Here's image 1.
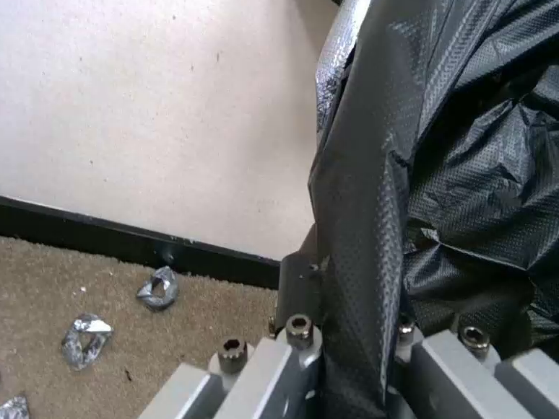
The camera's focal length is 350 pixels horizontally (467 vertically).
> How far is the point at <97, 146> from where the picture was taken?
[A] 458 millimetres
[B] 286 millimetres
A
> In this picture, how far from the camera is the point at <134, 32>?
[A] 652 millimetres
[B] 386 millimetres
B
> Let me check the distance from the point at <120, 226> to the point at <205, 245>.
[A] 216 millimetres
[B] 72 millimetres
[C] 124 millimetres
C
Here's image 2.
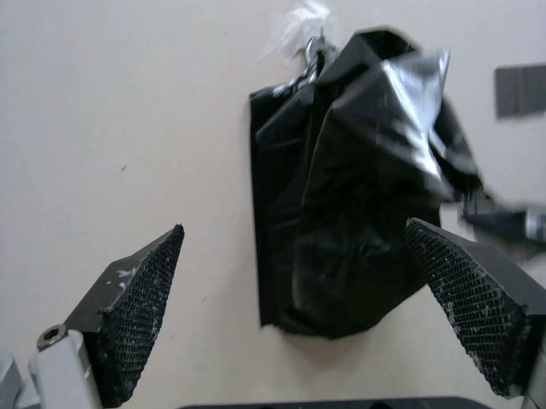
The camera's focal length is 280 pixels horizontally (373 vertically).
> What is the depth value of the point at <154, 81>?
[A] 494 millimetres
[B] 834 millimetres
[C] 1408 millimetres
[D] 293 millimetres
A
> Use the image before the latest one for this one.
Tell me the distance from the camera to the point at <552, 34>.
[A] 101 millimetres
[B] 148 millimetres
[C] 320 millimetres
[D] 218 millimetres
B
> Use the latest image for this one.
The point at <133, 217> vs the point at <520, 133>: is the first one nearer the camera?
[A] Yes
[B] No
A
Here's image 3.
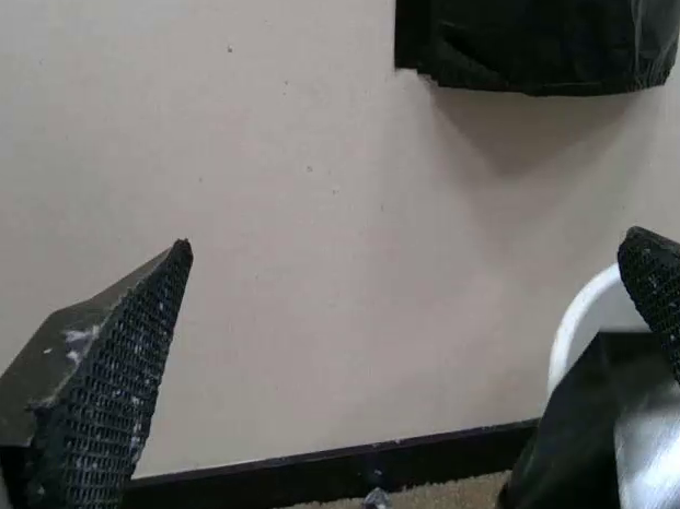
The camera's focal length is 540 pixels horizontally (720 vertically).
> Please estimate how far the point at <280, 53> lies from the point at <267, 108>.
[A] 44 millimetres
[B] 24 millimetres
A
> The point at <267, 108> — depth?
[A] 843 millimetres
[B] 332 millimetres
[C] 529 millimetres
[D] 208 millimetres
C
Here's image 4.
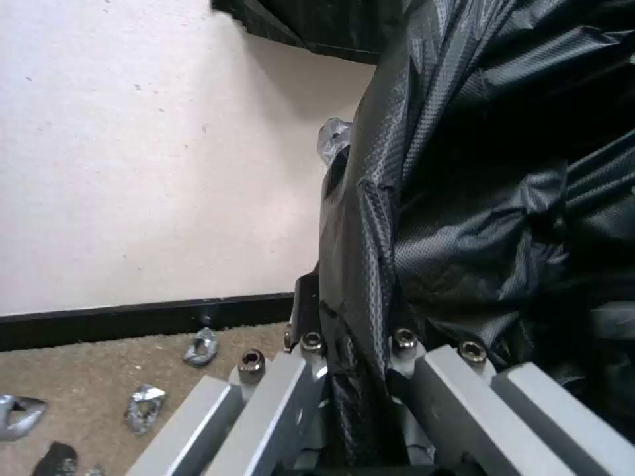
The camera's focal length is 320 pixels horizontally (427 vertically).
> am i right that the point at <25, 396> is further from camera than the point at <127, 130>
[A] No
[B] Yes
B
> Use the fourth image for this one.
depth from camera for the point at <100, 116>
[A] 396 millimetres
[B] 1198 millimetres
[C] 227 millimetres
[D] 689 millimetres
A
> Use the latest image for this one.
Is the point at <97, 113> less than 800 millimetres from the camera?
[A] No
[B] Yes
B
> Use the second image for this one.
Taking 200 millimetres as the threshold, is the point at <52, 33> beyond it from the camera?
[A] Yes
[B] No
A
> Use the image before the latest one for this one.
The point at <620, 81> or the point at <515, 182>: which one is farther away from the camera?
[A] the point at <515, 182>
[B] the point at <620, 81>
A
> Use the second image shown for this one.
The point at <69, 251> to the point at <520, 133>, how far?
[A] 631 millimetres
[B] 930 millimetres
B
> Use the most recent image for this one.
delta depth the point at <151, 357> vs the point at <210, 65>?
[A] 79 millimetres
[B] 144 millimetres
B
